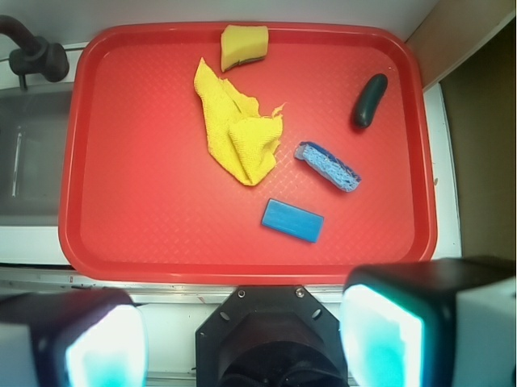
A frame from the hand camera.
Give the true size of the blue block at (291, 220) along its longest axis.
Somewhere around 6.0 cm.

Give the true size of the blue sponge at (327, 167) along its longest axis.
Somewhere around 7.3 cm.

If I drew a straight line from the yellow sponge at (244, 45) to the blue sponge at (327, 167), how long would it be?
My estimate is 16.4 cm.

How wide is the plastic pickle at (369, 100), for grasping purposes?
roughly 2.5 cm

